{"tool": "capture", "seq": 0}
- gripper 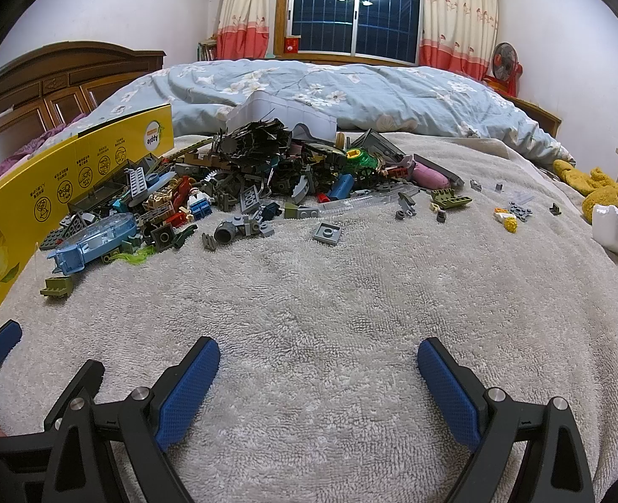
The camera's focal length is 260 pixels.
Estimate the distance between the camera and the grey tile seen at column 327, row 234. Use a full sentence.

The camera sees the grey tile seen at column 327, row 234 at a depth of 165 millimeters.

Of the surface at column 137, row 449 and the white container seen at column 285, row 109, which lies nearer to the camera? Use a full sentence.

Checking the surface at column 137, row 449 against the white container seen at column 285, row 109, the one with less depth is the surface at column 137, row 449.

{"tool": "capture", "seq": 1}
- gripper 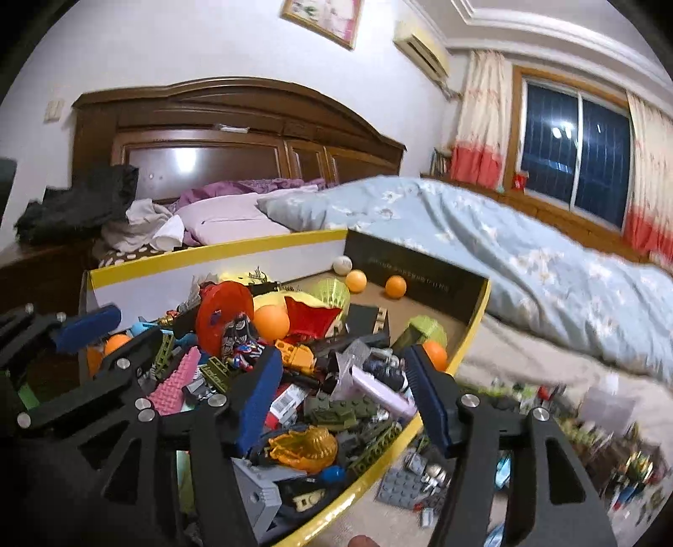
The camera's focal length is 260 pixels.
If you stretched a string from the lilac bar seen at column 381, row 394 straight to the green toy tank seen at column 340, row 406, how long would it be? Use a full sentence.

Between the lilac bar seen at column 381, row 394 and the green toy tank seen at column 340, row 406, the distance is 30 millimeters.

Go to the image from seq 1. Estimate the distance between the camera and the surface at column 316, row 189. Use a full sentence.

The distance from the camera to the surface at column 316, row 189 comes out to 1127 millimeters.

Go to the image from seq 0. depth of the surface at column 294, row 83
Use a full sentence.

In camera coordinates, the surface at column 294, row 83 has a depth of 539 millimeters.

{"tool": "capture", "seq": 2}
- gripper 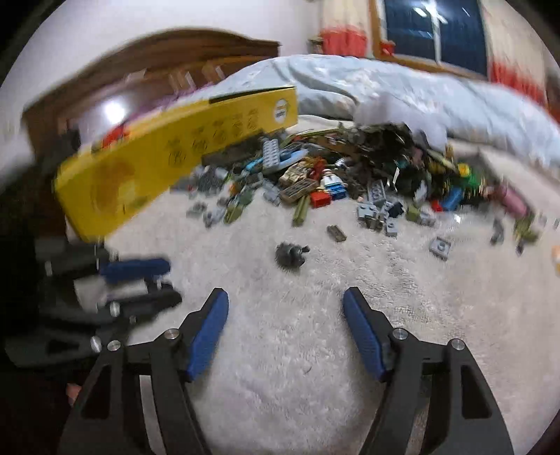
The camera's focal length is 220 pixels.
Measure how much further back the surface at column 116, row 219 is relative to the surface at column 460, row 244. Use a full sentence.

The depth of the surface at column 116, row 219 minus the depth of the surface at column 460, row 244 comes out to 69 millimeters.

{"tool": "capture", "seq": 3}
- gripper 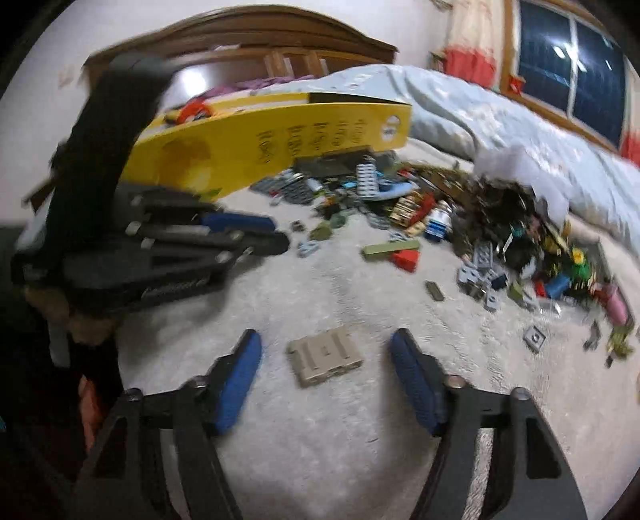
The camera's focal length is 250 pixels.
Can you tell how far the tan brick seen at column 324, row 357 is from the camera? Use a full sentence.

The tan brick seen at column 324, row 357 is at a depth of 110 millimeters.

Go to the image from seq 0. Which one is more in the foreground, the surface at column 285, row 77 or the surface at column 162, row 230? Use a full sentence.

In the depth comparison of the surface at column 285, row 77 and the surface at column 162, row 230, the closer one is the surface at column 162, row 230.

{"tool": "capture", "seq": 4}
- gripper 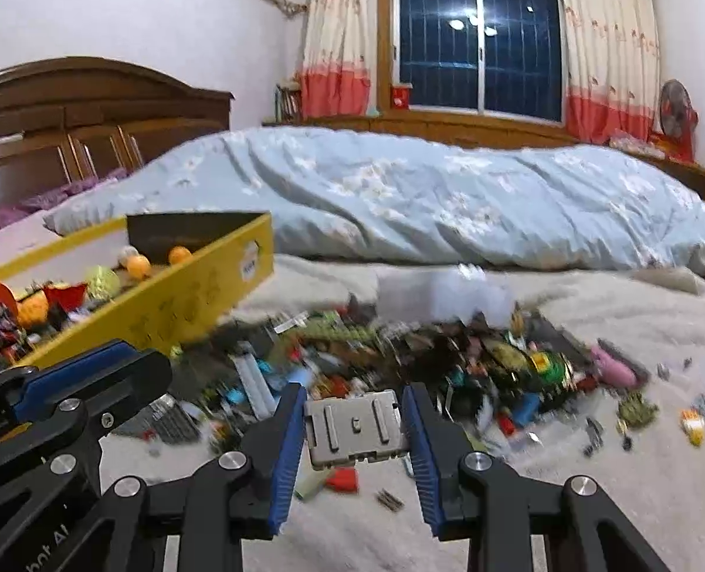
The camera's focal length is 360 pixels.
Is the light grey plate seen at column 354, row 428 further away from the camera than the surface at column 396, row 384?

no

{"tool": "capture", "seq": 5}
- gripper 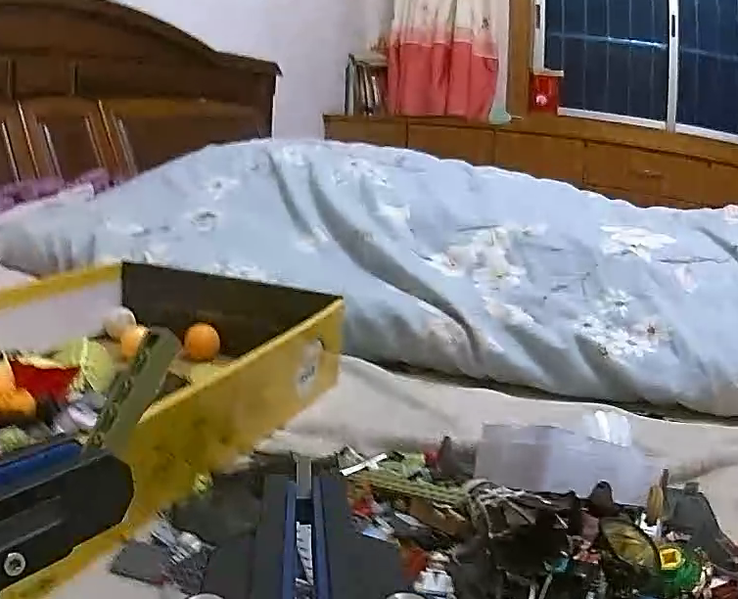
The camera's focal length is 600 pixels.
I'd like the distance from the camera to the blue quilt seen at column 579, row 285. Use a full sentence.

The blue quilt seen at column 579, row 285 lies at roughly 707 millimeters from the camera.

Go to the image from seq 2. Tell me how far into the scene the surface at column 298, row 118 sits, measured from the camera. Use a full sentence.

The surface at column 298, row 118 appears at a camera distance of 490 millimeters.

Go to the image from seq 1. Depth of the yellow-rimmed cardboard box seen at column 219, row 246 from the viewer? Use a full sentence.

From the lens, the yellow-rimmed cardboard box seen at column 219, row 246 is about 336 millimeters away.

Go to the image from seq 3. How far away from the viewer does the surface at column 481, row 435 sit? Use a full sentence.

The distance from the camera to the surface at column 481, row 435 is 77 millimeters.

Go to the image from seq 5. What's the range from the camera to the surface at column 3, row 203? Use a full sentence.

The surface at column 3, row 203 lies at roughly 1051 millimeters from the camera.

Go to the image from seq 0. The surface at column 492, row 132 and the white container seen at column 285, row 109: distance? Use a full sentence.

The real-world distance between the surface at column 492, row 132 and the white container seen at column 285, row 109 is approximately 560 millimeters.

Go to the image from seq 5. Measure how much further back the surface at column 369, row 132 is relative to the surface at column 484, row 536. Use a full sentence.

The range offset of the surface at column 369, row 132 beyond the surface at column 484, row 536 is 2350 millimeters.

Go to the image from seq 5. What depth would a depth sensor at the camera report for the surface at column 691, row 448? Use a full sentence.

Seen from the camera, the surface at column 691, row 448 lies at a depth of 491 millimeters.

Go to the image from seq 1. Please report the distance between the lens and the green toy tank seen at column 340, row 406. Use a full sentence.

The green toy tank seen at column 340, row 406 lies at roughly 149 millimeters from the camera.

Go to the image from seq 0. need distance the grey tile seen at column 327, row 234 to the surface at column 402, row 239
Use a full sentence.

The grey tile seen at column 327, row 234 and the surface at column 402, row 239 sit about 52 millimeters from each other.

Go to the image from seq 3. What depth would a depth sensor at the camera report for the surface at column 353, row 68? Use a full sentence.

The surface at column 353, row 68 lies at roughly 824 millimeters from the camera.

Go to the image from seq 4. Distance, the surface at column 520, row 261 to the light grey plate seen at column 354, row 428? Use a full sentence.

The distance from the surface at column 520, row 261 to the light grey plate seen at column 354, row 428 is 509 millimeters.

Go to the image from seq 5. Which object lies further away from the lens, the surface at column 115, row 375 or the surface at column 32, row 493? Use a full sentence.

Measured from the camera, the farther of the surface at column 115, row 375 and the surface at column 32, row 493 is the surface at column 115, row 375.

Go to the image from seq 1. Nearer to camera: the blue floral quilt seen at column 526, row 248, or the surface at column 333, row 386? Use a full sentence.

Between the surface at column 333, row 386 and the blue floral quilt seen at column 526, row 248, the nearer to the camera turns out to be the surface at column 333, row 386.

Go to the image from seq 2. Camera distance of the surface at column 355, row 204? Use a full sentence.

The surface at column 355, row 204 sits 177 millimeters from the camera.

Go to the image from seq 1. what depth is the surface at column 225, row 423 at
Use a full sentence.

The surface at column 225, row 423 has a depth from the camera of 68 millimeters.

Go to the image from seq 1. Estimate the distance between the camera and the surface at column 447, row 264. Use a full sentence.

The surface at column 447, row 264 lies at roughly 430 millimeters from the camera.

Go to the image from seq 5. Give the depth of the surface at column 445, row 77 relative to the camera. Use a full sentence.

The surface at column 445, row 77 is at a depth of 2521 millimeters.

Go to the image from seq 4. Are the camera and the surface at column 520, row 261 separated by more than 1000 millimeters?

no

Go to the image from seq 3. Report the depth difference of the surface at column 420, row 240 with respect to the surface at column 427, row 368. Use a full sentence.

Along the optical axis, the surface at column 420, row 240 is offset behind the surface at column 427, row 368 by 101 millimeters.

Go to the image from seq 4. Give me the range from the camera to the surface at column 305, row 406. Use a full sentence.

Measured from the camera, the surface at column 305, row 406 is 113 millimeters away.

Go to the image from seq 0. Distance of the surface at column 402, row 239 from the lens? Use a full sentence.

From where the picture was taken, the surface at column 402, row 239 is about 168 millimeters away.

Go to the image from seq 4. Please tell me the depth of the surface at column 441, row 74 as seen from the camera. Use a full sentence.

The surface at column 441, row 74 sits 2418 millimeters from the camera.

